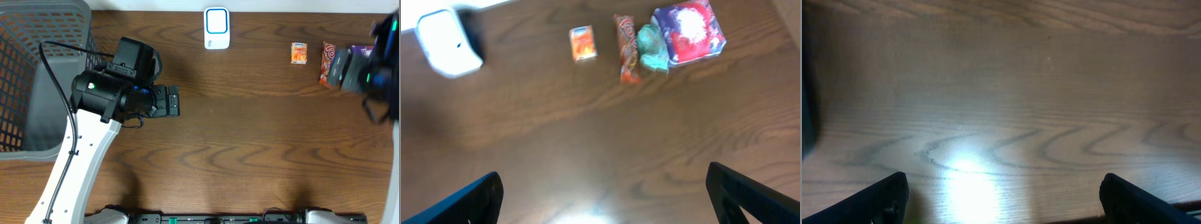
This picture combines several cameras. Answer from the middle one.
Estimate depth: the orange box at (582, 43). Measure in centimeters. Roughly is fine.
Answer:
48
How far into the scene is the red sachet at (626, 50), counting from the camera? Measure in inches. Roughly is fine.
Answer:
19
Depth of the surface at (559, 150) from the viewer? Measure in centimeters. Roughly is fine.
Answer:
45
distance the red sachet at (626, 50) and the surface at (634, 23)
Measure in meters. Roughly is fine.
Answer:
0.09
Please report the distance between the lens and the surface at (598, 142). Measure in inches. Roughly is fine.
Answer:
18
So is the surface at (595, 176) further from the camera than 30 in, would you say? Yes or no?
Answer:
no
